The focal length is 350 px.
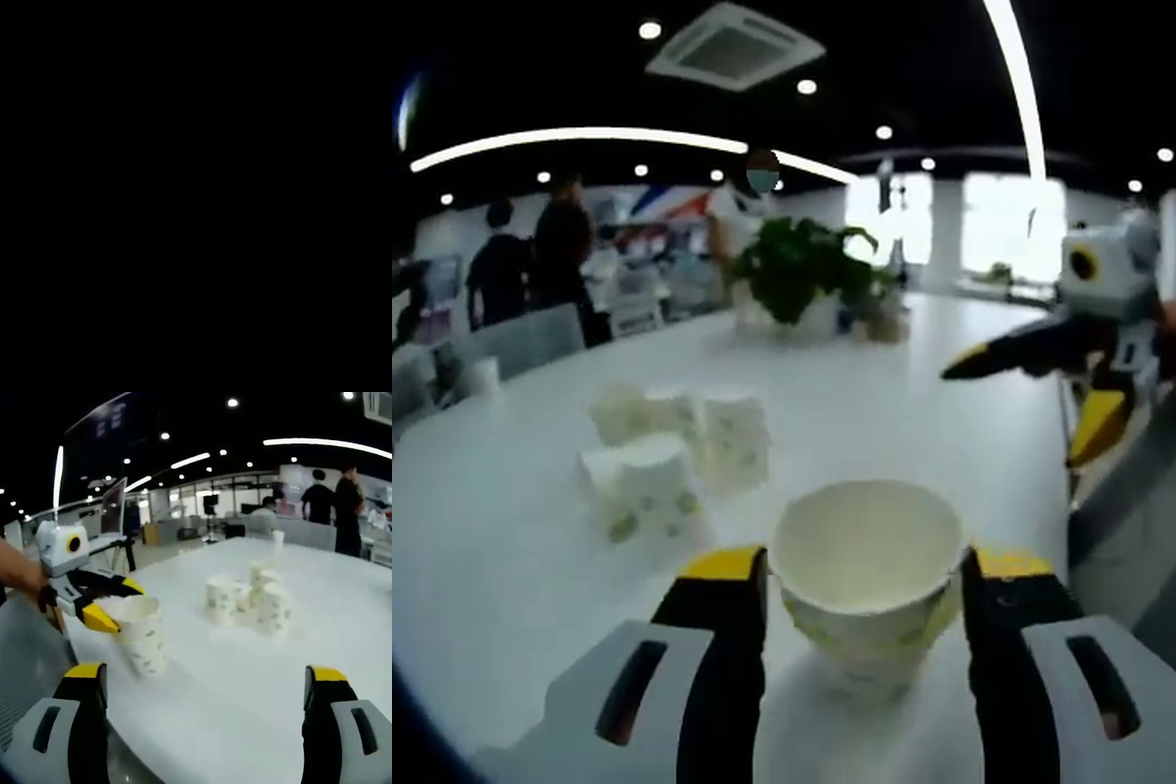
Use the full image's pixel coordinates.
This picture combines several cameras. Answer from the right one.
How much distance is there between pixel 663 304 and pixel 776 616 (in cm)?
338.9

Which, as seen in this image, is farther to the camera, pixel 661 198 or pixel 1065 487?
pixel 661 198

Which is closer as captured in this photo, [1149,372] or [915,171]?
[1149,372]

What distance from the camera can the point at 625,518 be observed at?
0.822 feet

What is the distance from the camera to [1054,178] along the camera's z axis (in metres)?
3.365

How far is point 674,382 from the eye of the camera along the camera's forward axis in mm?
639

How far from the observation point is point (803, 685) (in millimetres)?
143

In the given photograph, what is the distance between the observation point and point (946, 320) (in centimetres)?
108.4

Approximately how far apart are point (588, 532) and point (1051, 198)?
610.7cm

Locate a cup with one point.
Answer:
(869, 592)

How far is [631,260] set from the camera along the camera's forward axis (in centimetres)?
525.3

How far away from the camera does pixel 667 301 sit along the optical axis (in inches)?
127.01

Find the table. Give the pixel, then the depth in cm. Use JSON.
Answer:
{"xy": [935, 408], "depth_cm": 45.1}

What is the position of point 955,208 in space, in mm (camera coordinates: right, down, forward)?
(2632, -3028, 4567)

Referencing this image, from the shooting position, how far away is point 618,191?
15.687 feet

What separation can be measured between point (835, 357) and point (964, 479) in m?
0.451

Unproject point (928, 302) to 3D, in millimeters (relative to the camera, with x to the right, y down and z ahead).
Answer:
(669, -427, 1508)

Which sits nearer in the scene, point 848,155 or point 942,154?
point 942,154

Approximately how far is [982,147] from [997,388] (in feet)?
16.544
